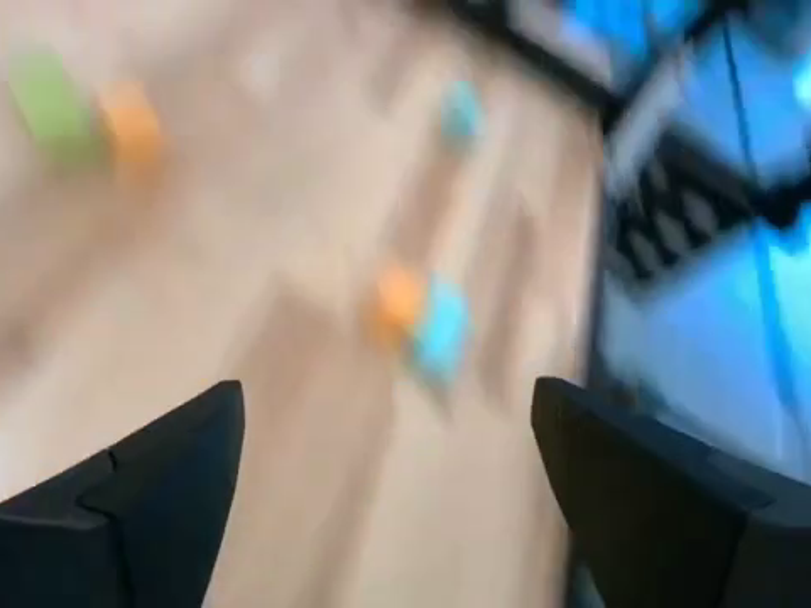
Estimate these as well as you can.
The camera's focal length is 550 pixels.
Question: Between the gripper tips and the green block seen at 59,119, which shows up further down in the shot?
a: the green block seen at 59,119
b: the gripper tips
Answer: b

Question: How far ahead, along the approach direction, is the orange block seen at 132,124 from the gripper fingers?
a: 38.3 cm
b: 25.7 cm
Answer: b

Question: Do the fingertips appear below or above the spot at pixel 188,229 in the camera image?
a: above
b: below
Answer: b

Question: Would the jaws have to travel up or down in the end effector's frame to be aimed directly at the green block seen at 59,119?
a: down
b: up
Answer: b

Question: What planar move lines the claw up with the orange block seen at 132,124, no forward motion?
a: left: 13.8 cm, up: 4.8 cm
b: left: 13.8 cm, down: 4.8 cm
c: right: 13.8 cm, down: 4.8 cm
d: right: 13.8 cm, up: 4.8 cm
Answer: a

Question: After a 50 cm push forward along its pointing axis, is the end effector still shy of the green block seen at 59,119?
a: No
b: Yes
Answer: a

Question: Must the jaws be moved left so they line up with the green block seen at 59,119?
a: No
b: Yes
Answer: b

